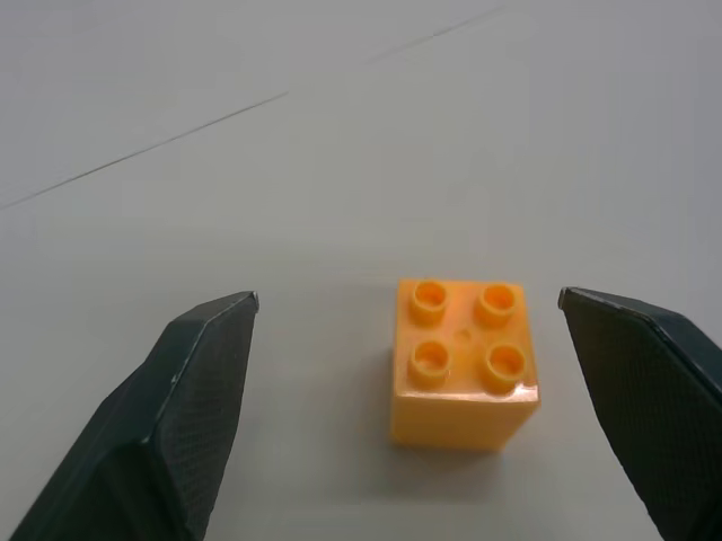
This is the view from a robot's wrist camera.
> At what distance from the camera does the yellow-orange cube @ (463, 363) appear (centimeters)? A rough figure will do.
10
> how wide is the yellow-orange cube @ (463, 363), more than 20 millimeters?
Yes
